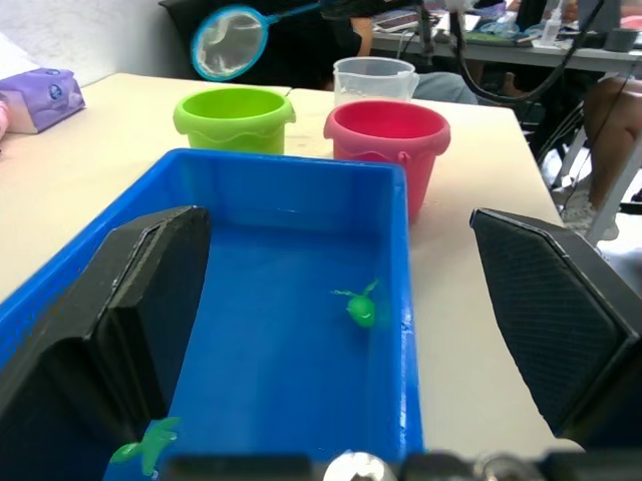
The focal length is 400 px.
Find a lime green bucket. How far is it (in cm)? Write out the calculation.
Location: (259, 117)
Edge pixels: (174, 113), (284, 123)
Span in pixels = √((284 - 174)² + (123 - 113)²) = 110 px
True span ≈ 10.0 cm
Depth = focal length × true span / span in pixels = 400 × 10.0 / 110 = 36.4 cm
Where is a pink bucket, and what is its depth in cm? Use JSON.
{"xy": [375, 140], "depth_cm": 31.3}
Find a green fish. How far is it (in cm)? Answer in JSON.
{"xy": [359, 306], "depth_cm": 24.1}
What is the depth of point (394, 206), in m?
0.250
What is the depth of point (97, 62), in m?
0.763
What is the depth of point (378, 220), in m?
0.313
